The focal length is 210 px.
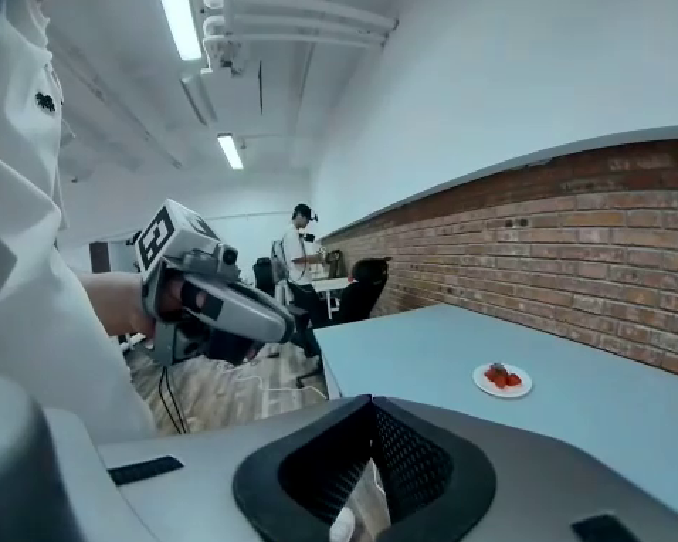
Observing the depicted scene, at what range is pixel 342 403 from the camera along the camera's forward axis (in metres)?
0.095

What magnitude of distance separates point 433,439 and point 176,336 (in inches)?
9.33

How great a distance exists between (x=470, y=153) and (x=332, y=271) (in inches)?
106.37

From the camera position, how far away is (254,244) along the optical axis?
4.498 m

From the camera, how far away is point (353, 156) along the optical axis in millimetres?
2103

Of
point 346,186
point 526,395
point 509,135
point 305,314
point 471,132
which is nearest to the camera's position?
point 526,395

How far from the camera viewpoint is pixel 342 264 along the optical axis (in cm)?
326.5

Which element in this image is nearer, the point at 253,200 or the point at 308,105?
the point at 308,105

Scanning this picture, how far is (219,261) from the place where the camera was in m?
0.220

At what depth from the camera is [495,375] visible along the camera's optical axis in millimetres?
415

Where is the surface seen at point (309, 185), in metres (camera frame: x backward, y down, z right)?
(-4.721, -1.911, -0.673)

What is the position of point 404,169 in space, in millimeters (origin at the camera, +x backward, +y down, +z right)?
(-1278, -658, 404)

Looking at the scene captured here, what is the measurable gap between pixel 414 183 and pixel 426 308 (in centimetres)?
74.8

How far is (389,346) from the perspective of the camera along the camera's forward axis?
28.91 inches

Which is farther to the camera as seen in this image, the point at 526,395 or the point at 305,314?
the point at 305,314

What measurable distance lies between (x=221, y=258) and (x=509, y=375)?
64.0cm

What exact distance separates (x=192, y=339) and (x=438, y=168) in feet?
3.874

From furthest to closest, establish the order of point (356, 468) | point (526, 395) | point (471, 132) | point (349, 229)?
1. point (349, 229)
2. point (471, 132)
3. point (526, 395)
4. point (356, 468)

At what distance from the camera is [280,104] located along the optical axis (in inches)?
97.71

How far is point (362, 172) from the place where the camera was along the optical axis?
192.9 cm

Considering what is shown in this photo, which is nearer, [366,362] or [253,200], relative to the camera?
[366,362]

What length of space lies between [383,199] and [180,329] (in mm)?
1611

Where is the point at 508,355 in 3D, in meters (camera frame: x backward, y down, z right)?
(-0.518, 0.262, 0.527)
